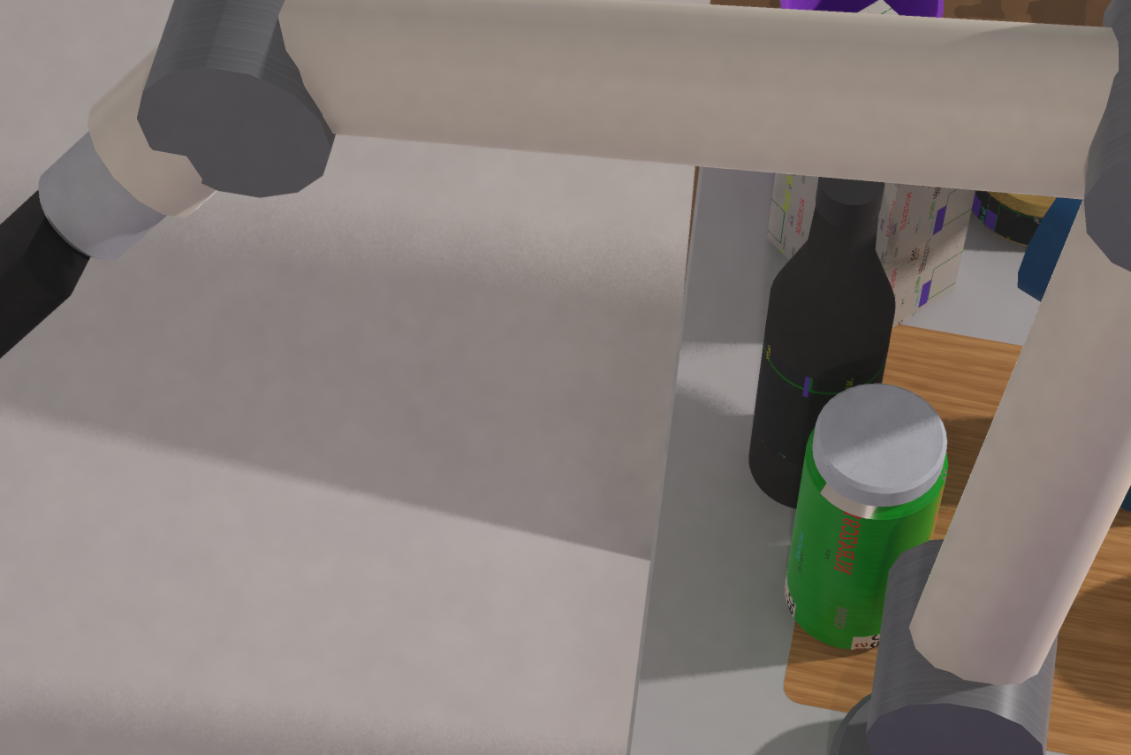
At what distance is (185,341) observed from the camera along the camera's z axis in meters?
2.68

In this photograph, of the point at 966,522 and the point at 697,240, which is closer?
the point at 966,522

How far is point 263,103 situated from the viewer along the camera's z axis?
3.854 feet

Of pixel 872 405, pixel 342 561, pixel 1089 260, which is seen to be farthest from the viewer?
pixel 342 561

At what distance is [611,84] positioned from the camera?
1.11 meters

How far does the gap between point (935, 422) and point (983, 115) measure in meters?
0.38

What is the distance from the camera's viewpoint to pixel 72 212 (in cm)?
123.7

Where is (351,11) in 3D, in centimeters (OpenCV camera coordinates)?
(-8.2, -14.0, 116.8)

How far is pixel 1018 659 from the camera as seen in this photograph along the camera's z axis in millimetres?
1283

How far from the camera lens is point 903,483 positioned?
1.39 metres

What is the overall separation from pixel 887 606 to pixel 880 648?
0.83 inches

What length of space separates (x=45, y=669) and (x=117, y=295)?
38.0 cm

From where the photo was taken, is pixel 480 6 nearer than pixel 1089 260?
No

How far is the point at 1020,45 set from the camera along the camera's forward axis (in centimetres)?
104.0

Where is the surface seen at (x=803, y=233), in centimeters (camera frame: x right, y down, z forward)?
(12.5, -7.5, 160.7)

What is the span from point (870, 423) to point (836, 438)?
0.72 inches

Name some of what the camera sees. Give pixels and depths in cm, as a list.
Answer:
- bottle [820, 331]: 142.8 cm

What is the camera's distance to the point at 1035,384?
1.14 meters
